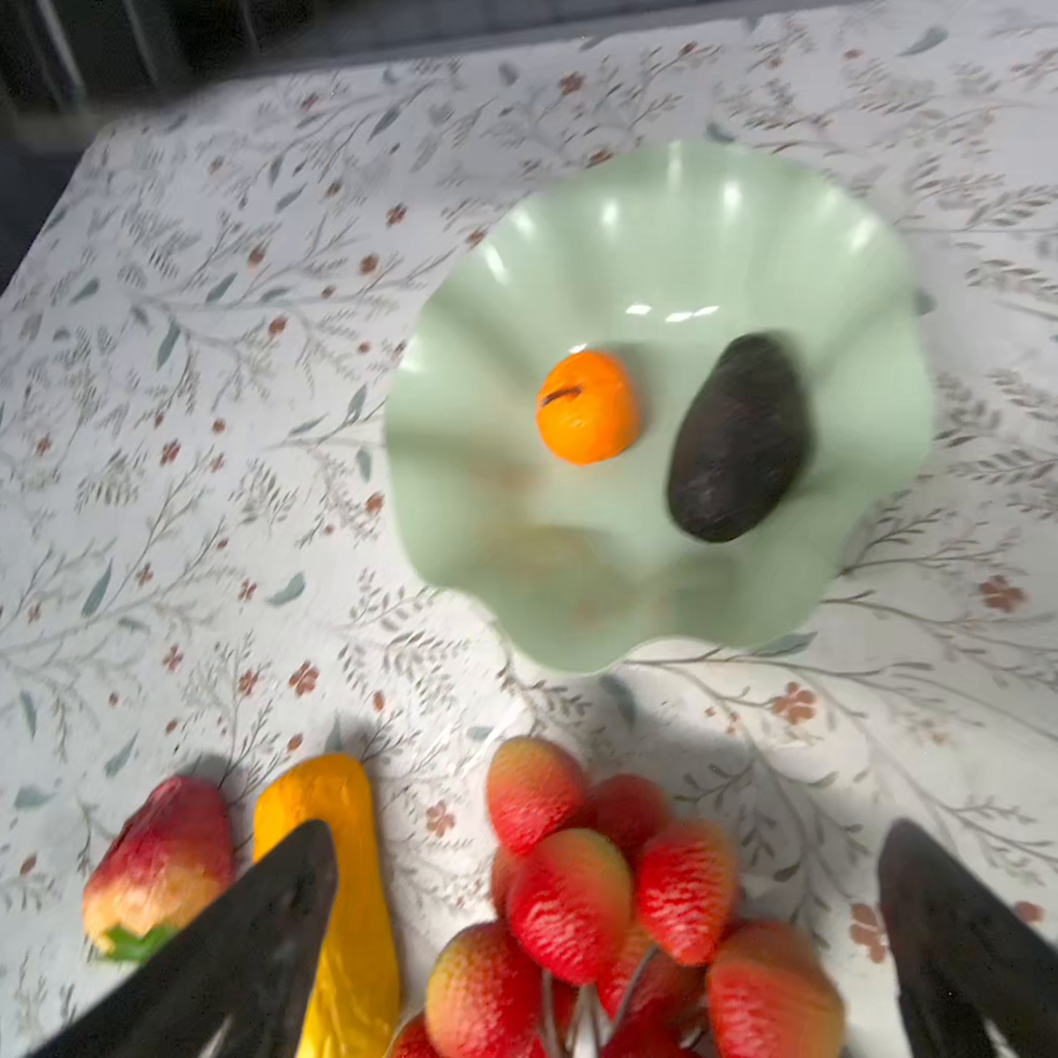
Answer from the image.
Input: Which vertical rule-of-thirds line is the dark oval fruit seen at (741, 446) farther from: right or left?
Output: left
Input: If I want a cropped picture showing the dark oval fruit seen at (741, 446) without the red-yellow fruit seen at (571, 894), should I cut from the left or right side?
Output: left
